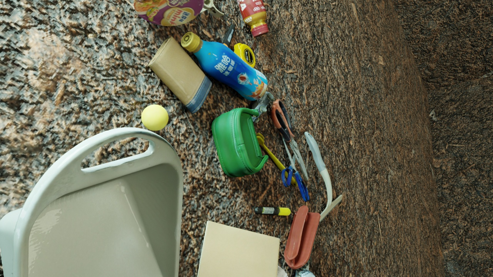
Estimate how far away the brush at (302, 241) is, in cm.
80.4
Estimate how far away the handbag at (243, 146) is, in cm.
69.6
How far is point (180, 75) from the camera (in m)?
0.600
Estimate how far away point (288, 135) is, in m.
0.859
